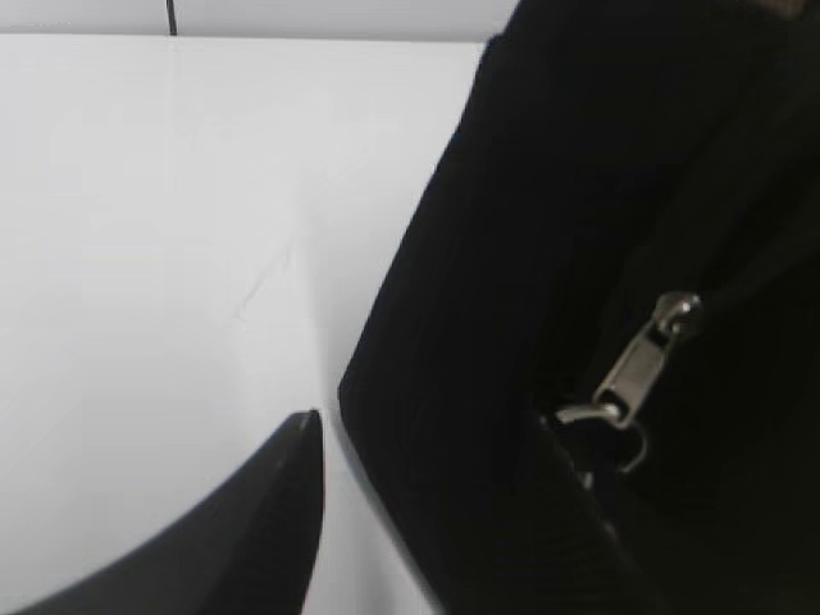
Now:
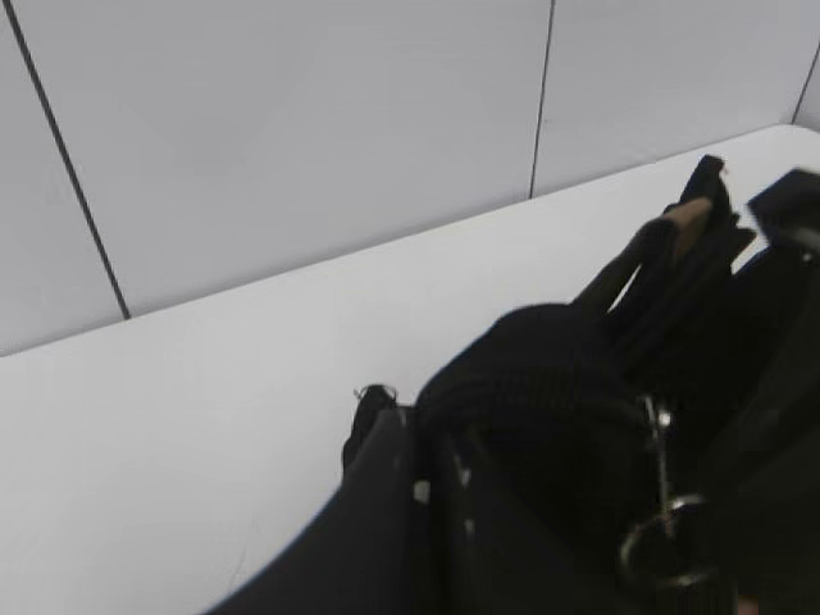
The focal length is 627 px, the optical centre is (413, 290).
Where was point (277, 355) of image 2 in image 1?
[299, 107]
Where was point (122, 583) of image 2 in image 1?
[70, 268]
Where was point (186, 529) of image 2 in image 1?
[158, 237]
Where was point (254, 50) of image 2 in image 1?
out of view
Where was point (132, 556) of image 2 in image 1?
[88, 245]
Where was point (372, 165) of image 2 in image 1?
out of view
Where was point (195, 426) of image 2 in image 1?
[190, 144]
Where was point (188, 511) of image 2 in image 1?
[165, 222]
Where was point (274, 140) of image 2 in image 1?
out of view
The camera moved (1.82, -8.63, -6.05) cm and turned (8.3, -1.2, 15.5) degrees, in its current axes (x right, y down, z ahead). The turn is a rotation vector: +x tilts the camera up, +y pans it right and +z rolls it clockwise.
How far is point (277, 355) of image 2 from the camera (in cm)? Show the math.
Match in image 1: (299, 107)
Lens distortion: small
Corrected for the turn = (299, 107) rotated by (-8.3, 1.2, -15.5) degrees = (284, 235)
Shift in y = 235 − 355 = -120 px
Pixels from centre = 235 − 290 = -55 px
Depth = (focal length × move down − pixels from centre × move ahead) ÷ shift = (627 × (-8.63) − (-55) × (-6.05)) ÷ (-120) = (-5411.01 − 332.75) ÷ (-120) = -5743.76 ÷ (-120) = 47.9 cm
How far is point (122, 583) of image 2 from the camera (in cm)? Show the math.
Match in image 1: (70, 268)
Lens distortion: small
Corrected for the turn = (70, 268) rotated by (-8.3, 1.2, -15.5) degrees = (100, 449)
Shift in y = 449 − 583 = -134 px
Pixels from centre = 449 − 290 = 159 px
Depth = (focal length × move down − pixels from centre × move ahead) ÷ shift = (627 × (-8.63) − 159 × (-6.05)) ÷ (-134) = (-5411.01 − (-961.95)) ÷ (-134) = -4449.06 ÷ (-134) = 33.2 cm
